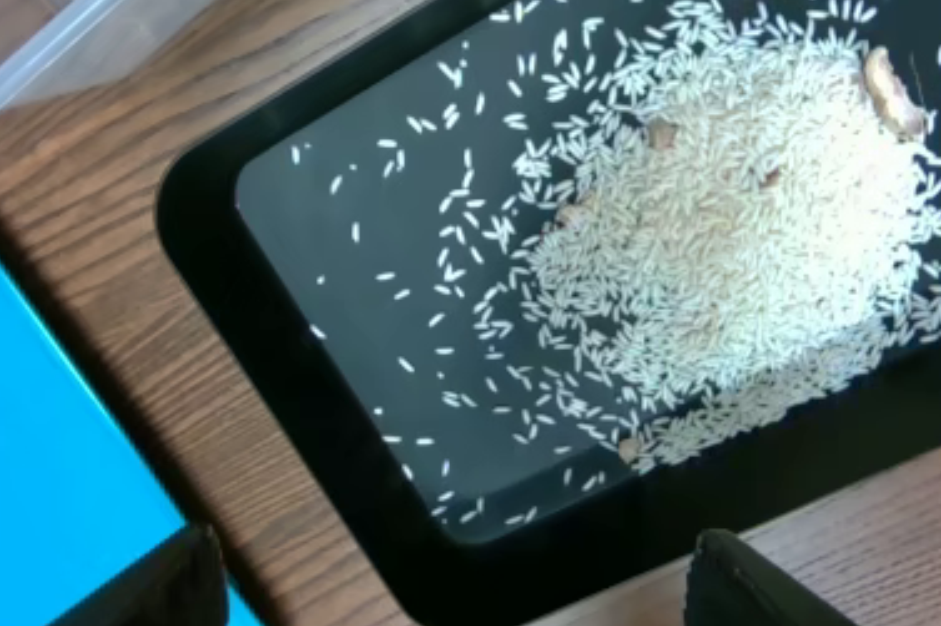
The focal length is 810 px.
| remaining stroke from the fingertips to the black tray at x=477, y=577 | 0.153 meters |
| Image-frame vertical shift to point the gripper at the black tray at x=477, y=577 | down |
